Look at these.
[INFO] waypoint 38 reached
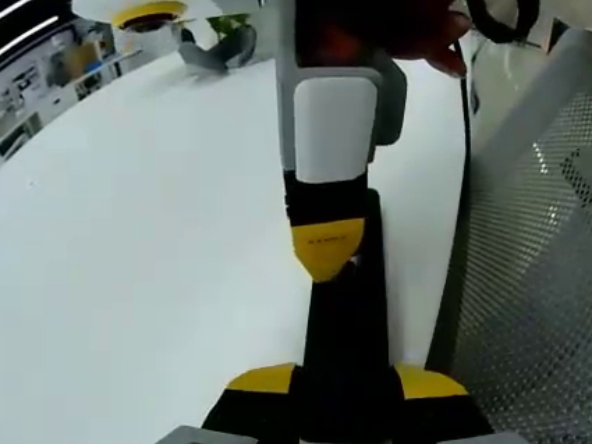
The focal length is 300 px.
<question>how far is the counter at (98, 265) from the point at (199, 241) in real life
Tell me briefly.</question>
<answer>Close to 9.4 cm.</answer>
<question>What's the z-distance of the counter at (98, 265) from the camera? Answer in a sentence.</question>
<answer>The depth is 19.4 cm.</answer>
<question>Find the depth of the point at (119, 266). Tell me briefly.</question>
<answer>Maybe 19.0 cm.</answer>
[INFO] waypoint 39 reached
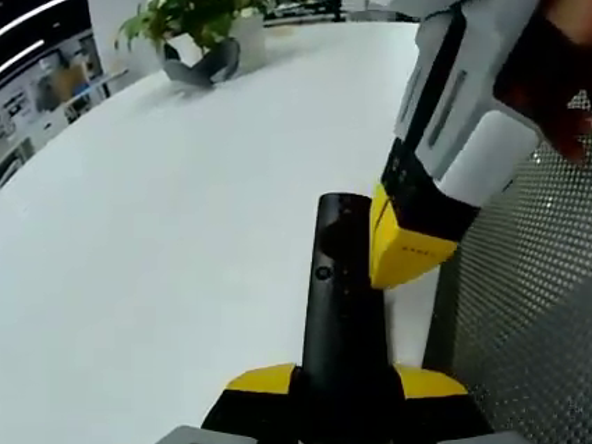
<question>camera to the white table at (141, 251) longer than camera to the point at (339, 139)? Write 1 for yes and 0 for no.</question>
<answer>0</answer>
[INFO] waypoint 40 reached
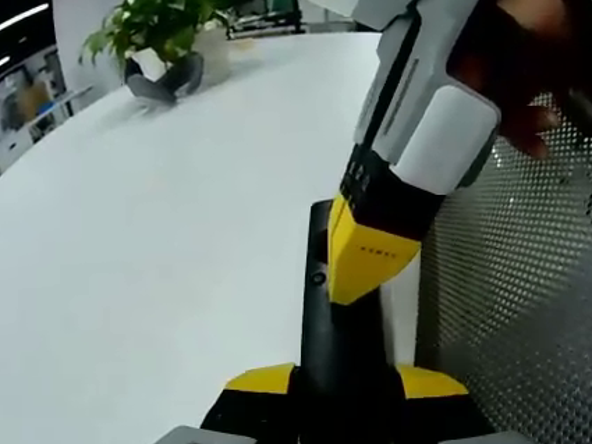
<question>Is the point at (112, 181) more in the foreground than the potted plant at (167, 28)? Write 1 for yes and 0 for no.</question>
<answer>1</answer>
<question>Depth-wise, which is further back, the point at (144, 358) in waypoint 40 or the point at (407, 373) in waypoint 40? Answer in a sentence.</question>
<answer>The point at (144, 358) in waypoint 40 is deeper.</answer>
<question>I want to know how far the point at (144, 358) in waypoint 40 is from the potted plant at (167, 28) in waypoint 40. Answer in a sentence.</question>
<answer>They're about 62.0 cm apart.</answer>
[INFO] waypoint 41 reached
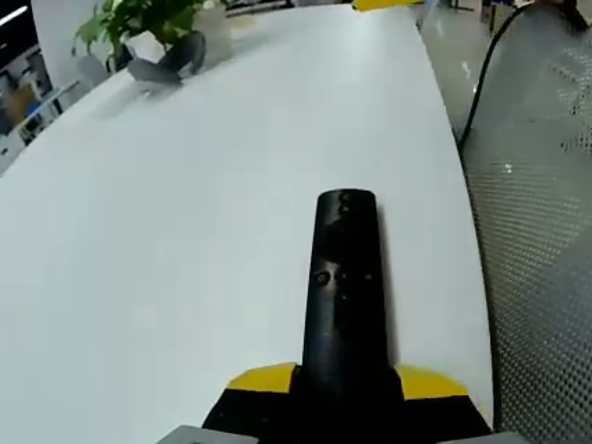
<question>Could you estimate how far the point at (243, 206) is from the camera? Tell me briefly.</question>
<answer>21.2 cm, roughly.</answer>
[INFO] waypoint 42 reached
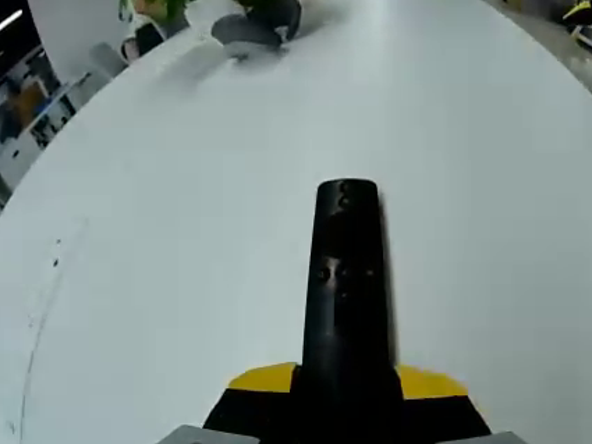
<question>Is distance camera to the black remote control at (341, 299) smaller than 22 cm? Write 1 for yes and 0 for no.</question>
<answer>1</answer>
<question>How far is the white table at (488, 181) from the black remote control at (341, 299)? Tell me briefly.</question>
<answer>Around 13.5 cm.</answer>
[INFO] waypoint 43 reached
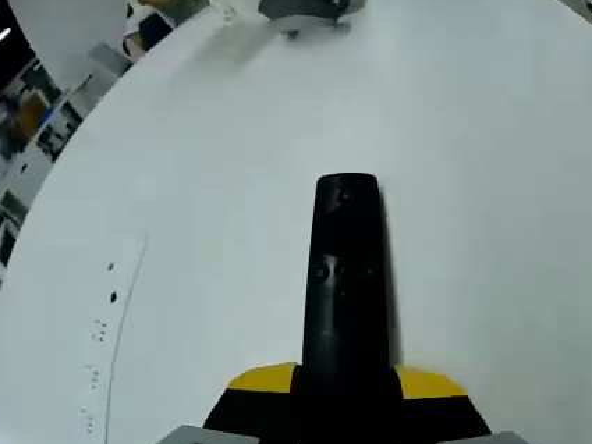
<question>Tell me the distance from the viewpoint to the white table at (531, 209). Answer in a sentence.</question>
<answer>The depth is 13.3 cm.</answer>
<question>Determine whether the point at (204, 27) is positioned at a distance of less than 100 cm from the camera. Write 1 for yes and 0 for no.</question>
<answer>1</answer>
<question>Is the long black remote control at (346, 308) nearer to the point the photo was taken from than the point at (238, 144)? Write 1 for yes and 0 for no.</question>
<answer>1</answer>
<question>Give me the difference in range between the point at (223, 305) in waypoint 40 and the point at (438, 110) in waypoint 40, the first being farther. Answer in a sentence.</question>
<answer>Depth difference is 10.0 cm.</answer>
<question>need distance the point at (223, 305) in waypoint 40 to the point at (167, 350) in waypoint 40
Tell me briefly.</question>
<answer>~4.3 cm</answer>
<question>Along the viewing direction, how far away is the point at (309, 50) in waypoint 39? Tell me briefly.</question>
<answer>65.9 cm, roughly.</answer>
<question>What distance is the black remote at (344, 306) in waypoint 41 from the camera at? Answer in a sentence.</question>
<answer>It's 11.8 cm away.</answer>
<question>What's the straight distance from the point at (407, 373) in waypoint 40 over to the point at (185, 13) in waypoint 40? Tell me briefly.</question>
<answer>Approximately 67.7 cm.</answer>
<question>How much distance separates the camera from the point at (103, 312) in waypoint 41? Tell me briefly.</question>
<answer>Estimated at 16.8 cm.</answer>
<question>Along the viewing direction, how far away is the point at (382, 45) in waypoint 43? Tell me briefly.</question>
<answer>Somewhere near 28.2 cm.</answer>
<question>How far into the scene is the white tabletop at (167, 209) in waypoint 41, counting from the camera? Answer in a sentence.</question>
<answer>It's about 22.7 cm away.</answer>
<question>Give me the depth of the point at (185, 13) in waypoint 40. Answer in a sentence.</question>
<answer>I'd say 47.0 cm.</answer>
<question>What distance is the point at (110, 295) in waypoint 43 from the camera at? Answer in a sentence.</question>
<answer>I'd estimate 22.2 cm.</answer>
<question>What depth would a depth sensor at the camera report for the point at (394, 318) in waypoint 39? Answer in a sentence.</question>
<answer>I'd estimate 13.7 cm.</answer>
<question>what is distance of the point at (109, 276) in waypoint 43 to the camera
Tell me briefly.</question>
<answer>23.5 cm or so.</answer>
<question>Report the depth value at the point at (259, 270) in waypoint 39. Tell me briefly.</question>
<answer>Somewhere near 17.8 cm.</answer>
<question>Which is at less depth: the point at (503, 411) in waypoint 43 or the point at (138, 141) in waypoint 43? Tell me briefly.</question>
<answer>Closer: the point at (503, 411) in waypoint 43</answer>
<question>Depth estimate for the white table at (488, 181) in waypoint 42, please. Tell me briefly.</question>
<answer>16.8 cm from the camera.</answer>
